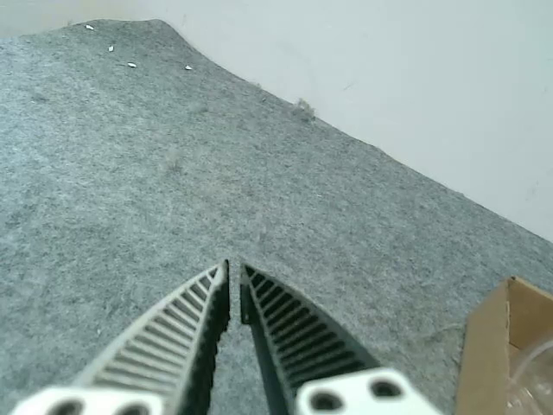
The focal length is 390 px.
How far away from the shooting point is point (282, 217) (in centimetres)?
35.7

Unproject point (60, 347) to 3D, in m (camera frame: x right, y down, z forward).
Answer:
(-0.121, 0.078, 0.222)

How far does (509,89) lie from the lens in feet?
1.404

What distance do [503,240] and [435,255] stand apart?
0.111 meters

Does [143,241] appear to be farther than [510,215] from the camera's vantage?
No

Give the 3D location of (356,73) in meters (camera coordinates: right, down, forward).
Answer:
(0.103, -0.171, 0.490)

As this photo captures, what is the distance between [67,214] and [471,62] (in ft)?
1.413

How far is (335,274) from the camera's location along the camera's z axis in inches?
12.91

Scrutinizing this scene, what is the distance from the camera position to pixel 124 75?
43.6 cm

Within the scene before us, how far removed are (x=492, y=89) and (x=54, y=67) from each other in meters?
0.471

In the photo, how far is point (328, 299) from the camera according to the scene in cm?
30.7

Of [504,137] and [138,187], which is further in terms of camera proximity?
[504,137]

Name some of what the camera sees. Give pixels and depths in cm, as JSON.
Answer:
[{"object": "box", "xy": [484, 354], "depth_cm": 28.3}]

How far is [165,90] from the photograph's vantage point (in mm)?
443

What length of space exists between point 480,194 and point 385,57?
20.6 cm

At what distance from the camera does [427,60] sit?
0.452 m

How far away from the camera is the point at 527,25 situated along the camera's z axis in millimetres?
395
